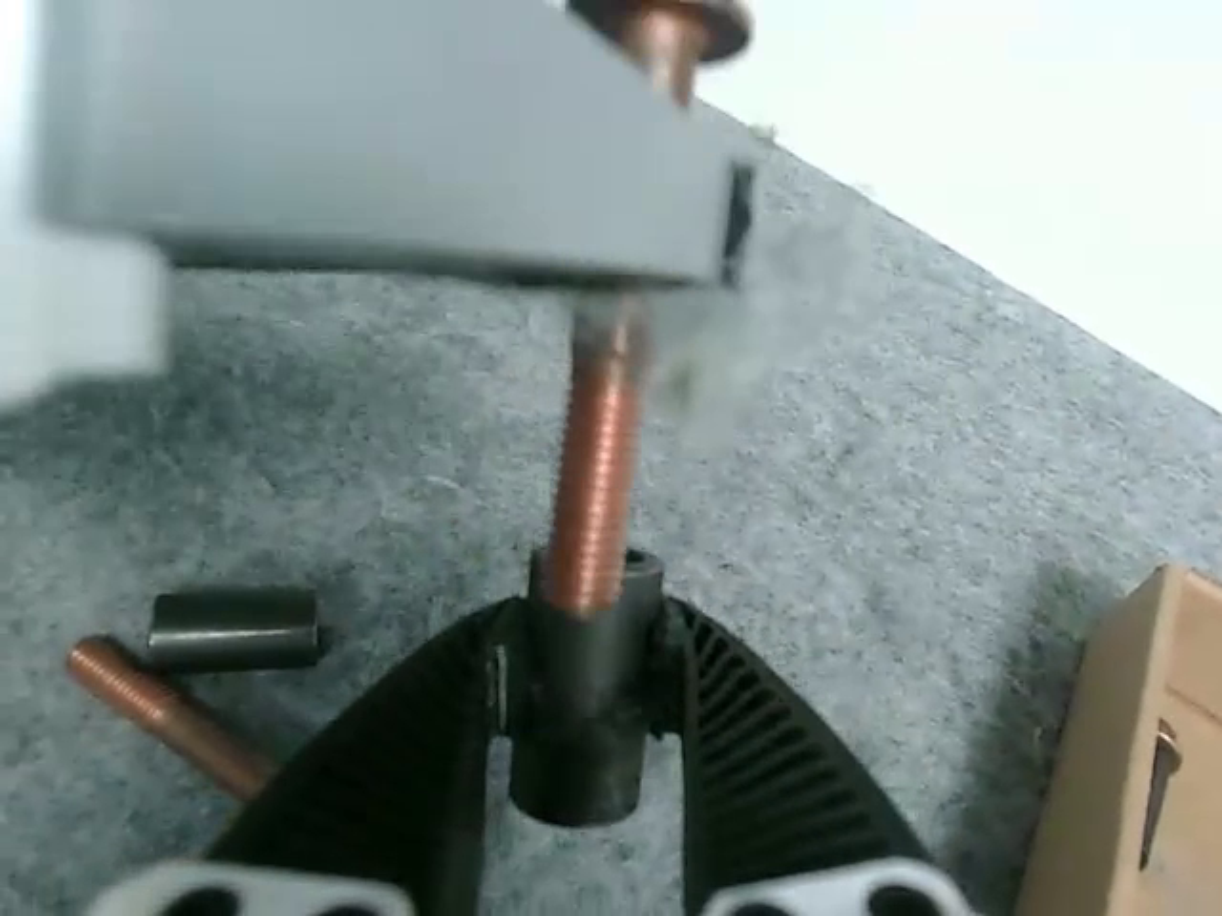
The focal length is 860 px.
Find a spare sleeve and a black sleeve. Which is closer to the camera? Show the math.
Spare sleeve: at (235, 626), depth ≈ 18.9 cm
Black sleeve: at (577, 733), depth ≈ 11.5 cm
Depths: 11.5 < 18.9
Answer: black sleeve
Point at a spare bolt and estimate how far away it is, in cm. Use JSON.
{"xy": [163, 716], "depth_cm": 17.9}
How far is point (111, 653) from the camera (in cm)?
18.6
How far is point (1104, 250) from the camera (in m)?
0.405
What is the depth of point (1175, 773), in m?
0.230
